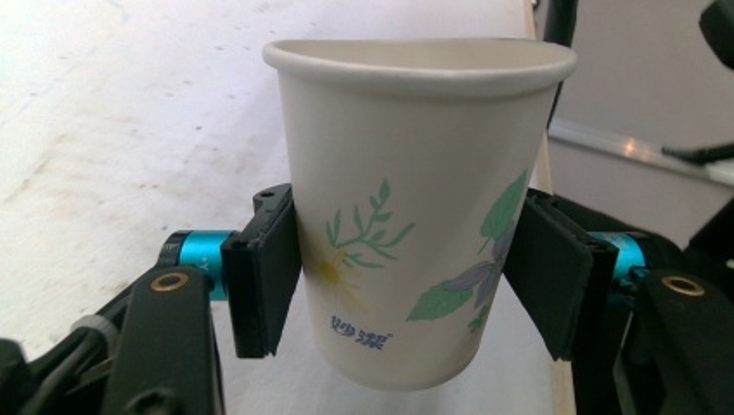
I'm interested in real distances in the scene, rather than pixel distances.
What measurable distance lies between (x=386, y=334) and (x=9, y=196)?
210mm

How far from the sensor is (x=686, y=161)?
1197 millimetres

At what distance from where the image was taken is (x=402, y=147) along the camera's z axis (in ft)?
0.206

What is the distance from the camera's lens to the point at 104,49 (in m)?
0.257

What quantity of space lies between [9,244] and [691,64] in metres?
1.555

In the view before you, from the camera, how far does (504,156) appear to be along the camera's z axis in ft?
0.217

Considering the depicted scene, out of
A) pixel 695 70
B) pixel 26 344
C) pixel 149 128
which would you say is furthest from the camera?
pixel 695 70

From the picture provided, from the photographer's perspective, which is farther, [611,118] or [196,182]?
[611,118]

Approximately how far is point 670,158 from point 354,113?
1.512m

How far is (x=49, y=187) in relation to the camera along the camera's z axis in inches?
7.41

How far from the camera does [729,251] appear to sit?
1.333 ft

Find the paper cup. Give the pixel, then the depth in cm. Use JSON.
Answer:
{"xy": [416, 208], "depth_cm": 6.8}

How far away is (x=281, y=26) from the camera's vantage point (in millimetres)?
288

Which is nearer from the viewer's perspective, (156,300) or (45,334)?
(156,300)

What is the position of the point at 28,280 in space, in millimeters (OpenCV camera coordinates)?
(-145, 32, 160)

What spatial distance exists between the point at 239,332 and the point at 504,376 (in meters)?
0.119

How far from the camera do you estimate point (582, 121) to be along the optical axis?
1285 mm

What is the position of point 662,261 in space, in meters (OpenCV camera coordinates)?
(0.057, 0.011, 0.071)
